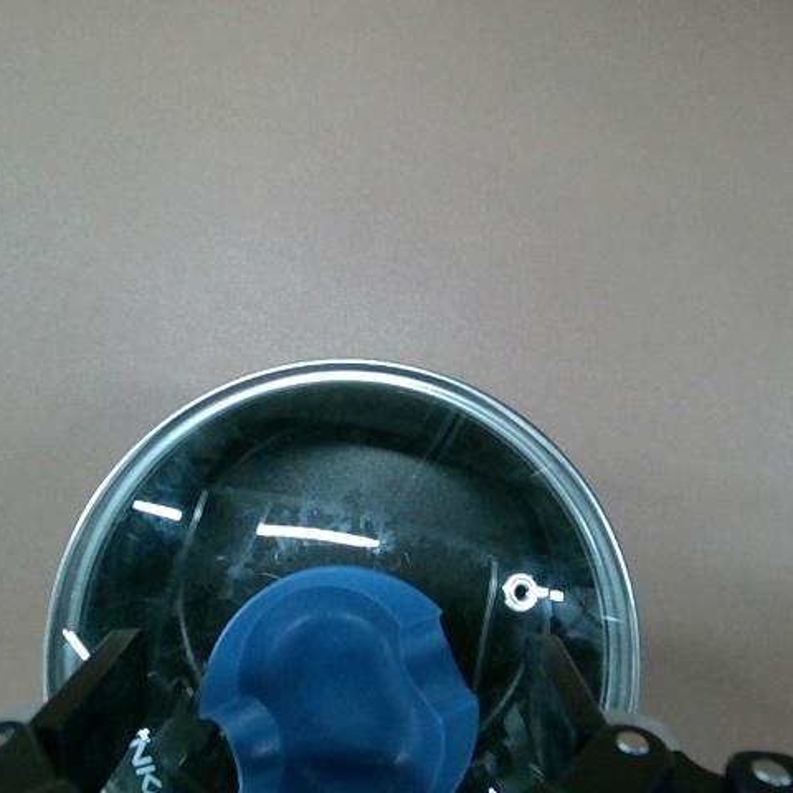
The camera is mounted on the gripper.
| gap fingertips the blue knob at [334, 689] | 2cm. |
